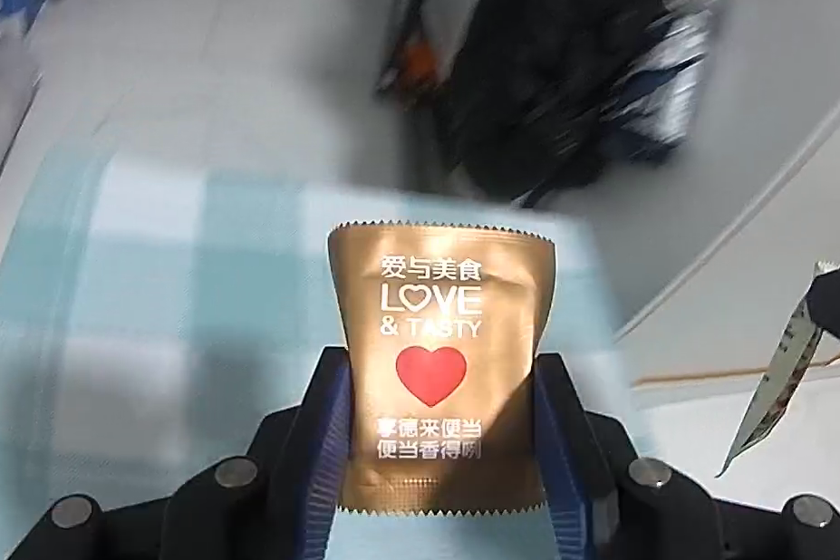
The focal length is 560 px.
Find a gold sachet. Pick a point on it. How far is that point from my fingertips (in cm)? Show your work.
Where the fingertips would meet: at (436, 377), depth ≈ 13.1 cm
Gold sachet: at (439, 340), depth ≈ 12.1 cm
Forward = object depth − fingertip depth = 12.1 − 13.1 = -1.0 cm
Right of the fingertips ≈ 0.1 cm
Down from the fingertips ≈ -1.1 cm
Total distance = √(forward² + right² + down²) = √((-1.0)² + 0.1² + (-1.1)²) = 1.5 cm
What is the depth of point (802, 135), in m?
0.40
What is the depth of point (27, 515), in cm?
20.4
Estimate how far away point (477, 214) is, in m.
0.46
